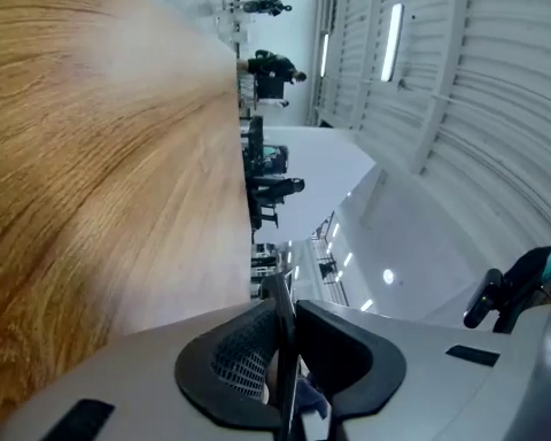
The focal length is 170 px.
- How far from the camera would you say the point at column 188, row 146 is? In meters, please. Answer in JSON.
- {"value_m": 0.219}
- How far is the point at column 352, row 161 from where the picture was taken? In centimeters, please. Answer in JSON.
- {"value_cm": 360.2}
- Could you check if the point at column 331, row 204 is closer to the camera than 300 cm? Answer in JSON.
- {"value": false}
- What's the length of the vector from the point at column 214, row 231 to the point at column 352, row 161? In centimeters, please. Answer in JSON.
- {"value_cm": 400.1}
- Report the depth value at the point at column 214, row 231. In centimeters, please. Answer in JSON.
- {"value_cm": 34.2}
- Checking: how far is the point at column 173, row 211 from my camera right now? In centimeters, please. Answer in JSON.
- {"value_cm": 18.3}
